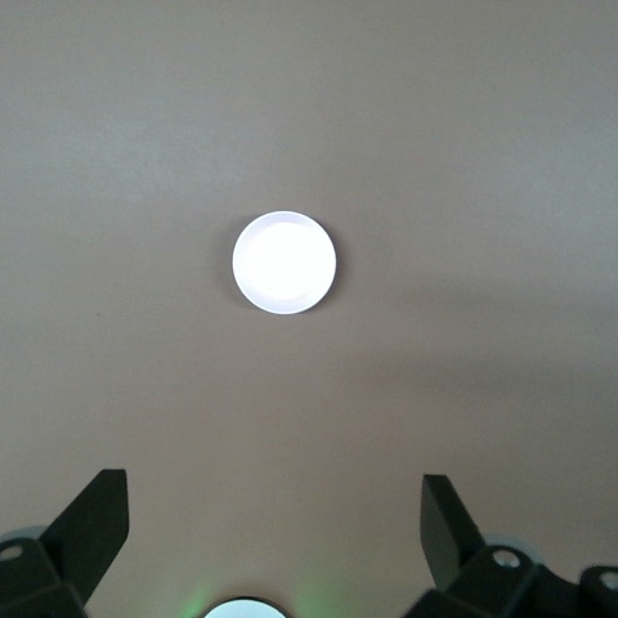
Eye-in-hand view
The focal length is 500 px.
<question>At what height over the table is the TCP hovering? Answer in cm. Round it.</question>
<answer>Around 48 cm.</answer>
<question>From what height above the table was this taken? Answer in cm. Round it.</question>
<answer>Around 63 cm.</answer>
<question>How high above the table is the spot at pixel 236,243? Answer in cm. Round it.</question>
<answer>Around 2 cm.</answer>
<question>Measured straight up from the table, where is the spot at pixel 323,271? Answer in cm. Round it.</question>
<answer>Around 2 cm.</answer>
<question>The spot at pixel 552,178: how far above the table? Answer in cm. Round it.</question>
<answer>Around 0 cm.</answer>
